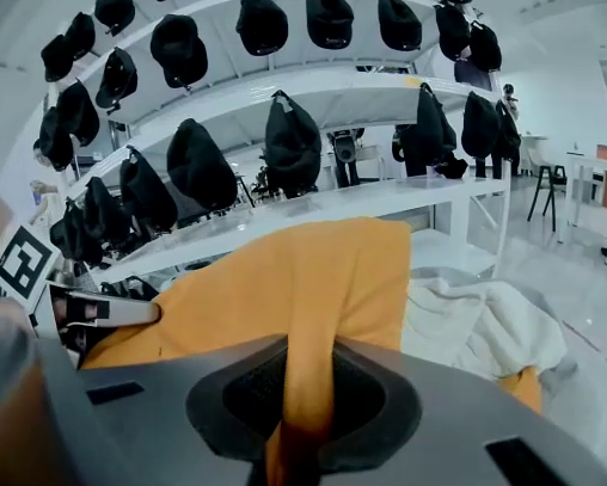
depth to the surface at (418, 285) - 0.493 metres.
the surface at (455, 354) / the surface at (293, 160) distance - 0.658 metres.
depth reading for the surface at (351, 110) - 0.723 metres.
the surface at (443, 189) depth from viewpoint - 0.564 metres.
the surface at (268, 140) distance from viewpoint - 0.403 metres.
